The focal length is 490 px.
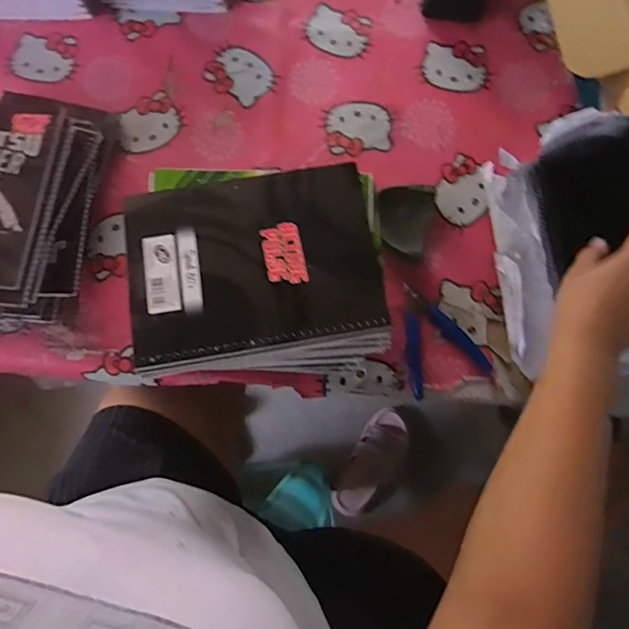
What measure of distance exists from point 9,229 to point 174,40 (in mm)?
326

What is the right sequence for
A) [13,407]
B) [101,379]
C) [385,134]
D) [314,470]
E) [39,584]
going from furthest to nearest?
[314,470] → [13,407] → [385,134] → [101,379] → [39,584]

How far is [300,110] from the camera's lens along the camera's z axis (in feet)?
1.956

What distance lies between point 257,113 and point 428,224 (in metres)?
0.247

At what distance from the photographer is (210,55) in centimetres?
61.4

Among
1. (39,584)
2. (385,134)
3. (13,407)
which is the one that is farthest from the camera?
(13,407)

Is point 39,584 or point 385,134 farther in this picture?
point 385,134

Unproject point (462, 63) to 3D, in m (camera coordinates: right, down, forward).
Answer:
(0.185, -0.312, 0.608)

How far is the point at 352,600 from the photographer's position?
49.7cm

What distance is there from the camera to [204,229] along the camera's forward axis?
0.397m

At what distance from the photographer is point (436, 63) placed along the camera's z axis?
0.606 m

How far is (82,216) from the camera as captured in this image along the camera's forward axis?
52.7 cm

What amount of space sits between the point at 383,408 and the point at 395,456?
4.82 inches

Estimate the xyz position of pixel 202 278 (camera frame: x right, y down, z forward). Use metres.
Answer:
(-0.089, -0.029, 0.389)

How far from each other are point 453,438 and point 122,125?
2.911 ft

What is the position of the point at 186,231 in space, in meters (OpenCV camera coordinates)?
(-0.104, -0.067, 0.397)

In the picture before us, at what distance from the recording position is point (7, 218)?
18.79 inches

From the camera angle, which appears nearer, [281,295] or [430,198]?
[281,295]

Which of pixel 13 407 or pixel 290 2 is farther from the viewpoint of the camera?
pixel 13 407

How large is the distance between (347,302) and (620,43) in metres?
0.439

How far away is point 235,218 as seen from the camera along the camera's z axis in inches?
15.75

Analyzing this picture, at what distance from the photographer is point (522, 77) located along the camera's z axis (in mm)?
601

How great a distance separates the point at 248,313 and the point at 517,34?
1.720 feet
